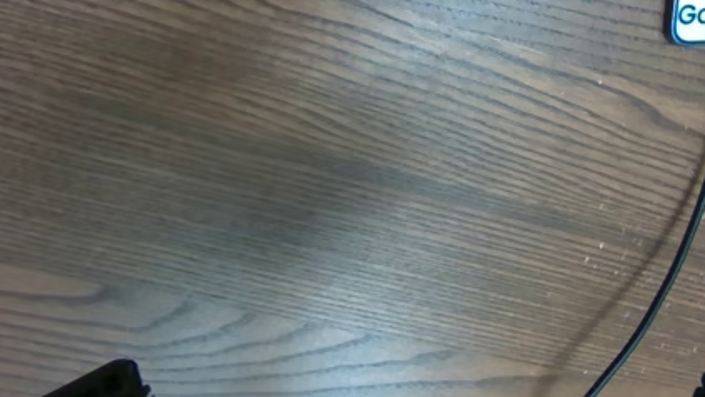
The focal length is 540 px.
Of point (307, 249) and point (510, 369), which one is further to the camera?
point (510, 369)

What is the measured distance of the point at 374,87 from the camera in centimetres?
25.3

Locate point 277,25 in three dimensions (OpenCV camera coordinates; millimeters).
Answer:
(-32, -76, 244)

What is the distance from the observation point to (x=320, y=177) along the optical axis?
0.266 m

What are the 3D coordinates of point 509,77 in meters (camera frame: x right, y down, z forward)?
(0.075, -0.058, 0.253)

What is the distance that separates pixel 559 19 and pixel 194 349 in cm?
24.7

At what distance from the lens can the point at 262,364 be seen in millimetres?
297

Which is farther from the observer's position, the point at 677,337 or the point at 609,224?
the point at 677,337

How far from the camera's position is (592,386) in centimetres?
30.9

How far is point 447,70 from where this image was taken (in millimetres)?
251

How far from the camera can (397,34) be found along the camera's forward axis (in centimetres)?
24.6

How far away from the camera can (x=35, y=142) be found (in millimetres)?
258

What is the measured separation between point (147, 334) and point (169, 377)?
0.028 metres

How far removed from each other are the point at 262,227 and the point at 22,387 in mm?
154

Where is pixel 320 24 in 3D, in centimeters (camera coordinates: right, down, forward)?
(-1.3, -7.8, 24.4)

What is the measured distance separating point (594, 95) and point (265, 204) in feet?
0.557

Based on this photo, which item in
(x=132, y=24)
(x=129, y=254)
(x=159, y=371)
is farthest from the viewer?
(x=159, y=371)

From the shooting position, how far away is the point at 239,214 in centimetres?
27.1

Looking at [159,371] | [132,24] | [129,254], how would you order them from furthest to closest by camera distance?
[159,371], [129,254], [132,24]

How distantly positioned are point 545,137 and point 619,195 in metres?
0.054

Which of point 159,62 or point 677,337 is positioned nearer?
point 159,62

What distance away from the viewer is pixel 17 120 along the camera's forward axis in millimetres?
255

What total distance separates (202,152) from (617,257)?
222 mm
